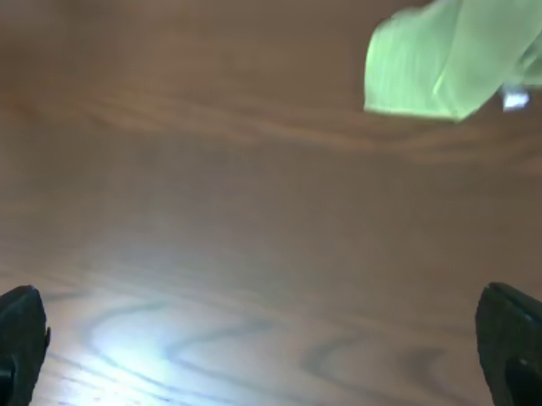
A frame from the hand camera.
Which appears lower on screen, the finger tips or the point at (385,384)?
the point at (385,384)
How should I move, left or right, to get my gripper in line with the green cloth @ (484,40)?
right
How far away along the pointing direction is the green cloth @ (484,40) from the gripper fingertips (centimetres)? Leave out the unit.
35.2
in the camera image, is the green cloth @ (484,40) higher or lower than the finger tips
higher
